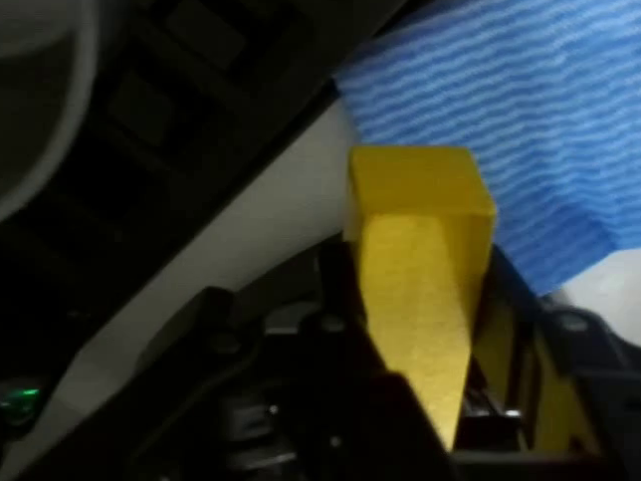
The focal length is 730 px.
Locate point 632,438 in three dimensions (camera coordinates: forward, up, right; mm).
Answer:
(94, -24, 38)

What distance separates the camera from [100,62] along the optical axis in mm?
171

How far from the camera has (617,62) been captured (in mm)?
277

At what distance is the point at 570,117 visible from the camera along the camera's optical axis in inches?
11.65

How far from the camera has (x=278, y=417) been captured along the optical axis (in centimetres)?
12.1

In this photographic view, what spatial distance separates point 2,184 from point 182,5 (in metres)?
0.103

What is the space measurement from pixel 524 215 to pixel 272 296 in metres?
0.127

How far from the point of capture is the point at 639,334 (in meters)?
0.375

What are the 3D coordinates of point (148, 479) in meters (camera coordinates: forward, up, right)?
(0.093, -0.030, -0.022)

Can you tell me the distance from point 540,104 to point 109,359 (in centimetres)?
30.1

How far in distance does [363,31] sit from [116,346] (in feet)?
0.893

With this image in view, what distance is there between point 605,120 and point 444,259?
0.582 feet

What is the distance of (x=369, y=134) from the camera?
12.10 inches

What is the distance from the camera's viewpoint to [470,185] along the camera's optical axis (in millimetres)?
152

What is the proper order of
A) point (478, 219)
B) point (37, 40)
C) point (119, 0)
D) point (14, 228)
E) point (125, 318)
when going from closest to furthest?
1. point (478, 219)
2. point (119, 0)
3. point (37, 40)
4. point (14, 228)
5. point (125, 318)

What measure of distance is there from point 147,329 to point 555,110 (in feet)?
0.853

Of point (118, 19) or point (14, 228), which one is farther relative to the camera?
point (14, 228)

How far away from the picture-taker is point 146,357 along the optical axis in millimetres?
428

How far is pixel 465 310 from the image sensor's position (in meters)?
0.158

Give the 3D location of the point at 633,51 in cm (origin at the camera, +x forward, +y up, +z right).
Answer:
(27.3, 7.0, 11.5)

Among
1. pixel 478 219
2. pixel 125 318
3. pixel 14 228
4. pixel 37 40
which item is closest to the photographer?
pixel 478 219

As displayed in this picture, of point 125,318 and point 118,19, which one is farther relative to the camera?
point 125,318

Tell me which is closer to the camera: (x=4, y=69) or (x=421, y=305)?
(x=421, y=305)
